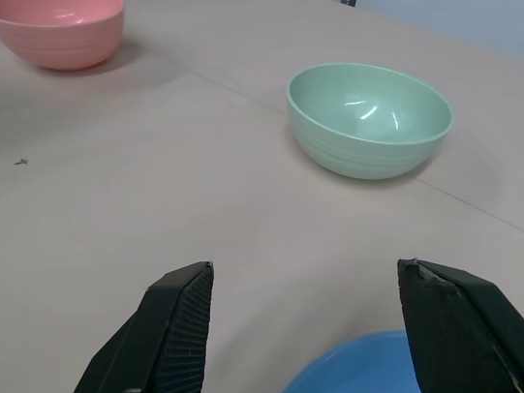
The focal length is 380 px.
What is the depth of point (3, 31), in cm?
34.5
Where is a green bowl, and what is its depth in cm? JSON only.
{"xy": [368, 121], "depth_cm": 35.3}
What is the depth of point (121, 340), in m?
0.07
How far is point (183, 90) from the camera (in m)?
0.41
